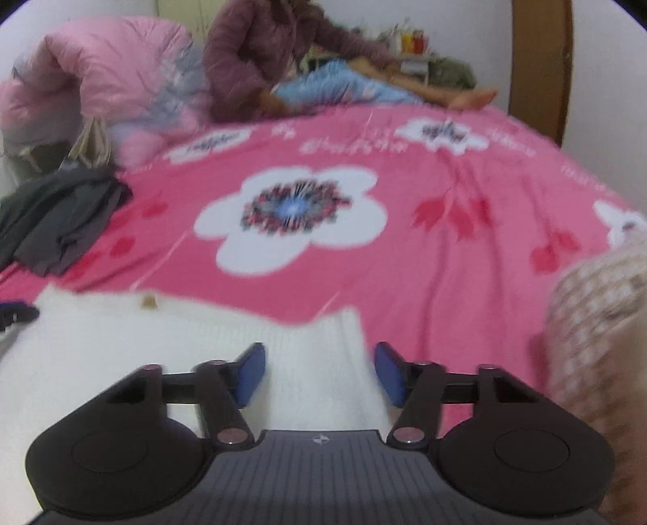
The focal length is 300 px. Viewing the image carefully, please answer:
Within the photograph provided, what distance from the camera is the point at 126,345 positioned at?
14.6 centimetres

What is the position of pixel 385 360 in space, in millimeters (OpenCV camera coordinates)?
(23, 31, 105)

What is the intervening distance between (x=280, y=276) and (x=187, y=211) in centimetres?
21.5

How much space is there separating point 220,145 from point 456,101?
0.72 meters

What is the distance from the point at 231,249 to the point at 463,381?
272 mm

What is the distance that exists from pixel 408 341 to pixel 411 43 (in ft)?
6.71

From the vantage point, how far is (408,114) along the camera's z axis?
0.69 metres

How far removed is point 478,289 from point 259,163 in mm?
401

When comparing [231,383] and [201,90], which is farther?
[201,90]

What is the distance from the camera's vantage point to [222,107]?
75.2cm

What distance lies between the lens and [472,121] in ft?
2.20

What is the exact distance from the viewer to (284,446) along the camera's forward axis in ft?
0.18

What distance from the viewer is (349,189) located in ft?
1.25

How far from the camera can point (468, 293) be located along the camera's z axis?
22.8 cm

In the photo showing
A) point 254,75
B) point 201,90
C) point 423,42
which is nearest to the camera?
point 254,75

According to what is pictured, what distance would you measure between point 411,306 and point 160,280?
239 mm

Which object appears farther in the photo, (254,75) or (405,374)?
(254,75)

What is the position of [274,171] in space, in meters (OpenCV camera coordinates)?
(-0.073, -0.161, 0.450)

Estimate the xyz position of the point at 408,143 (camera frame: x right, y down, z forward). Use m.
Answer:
(0.161, -0.244, 0.508)

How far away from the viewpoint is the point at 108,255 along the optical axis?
1.077 ft

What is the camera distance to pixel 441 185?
1.230 feet

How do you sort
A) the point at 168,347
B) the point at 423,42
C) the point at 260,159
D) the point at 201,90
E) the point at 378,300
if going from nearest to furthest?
1. the point at 168,347
2. the point at 378,300
3. the point at 260,159
4. the point at 201,90
5. the point at 423,42

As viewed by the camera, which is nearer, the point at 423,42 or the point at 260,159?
the point at 260,159
